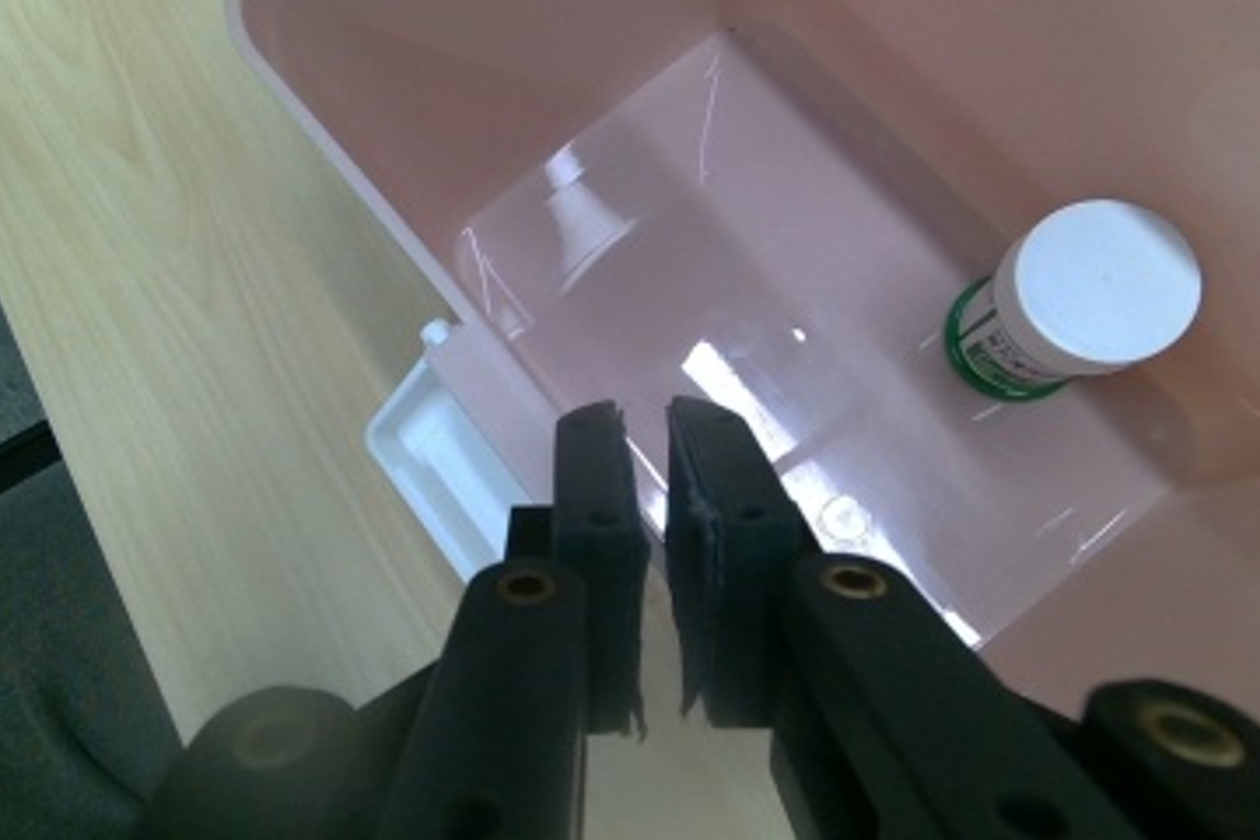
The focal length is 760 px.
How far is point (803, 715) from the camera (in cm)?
7.3
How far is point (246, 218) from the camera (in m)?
0.278
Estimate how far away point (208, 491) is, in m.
0.259
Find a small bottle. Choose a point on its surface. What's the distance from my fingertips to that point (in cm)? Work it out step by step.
Where the fingertips would meet: pixel (636, 463), depth ~ 11.2 cm
Small bottle: pixel (1086, 306), depth ~ 17.8 cm
Forward = object depth - fingertip depth = 17.8 - 11.2 = 6.6 cm
Right of the fingertips ~ 11.2 cm
Down from the fingertips ~ -3.3 cm
Straight-line distance = sqrt(forward**2 + right**2 + down**2) = sqrt(6.6**2 + 11.2**2 + (-3.3)**2) = 13.4 cm
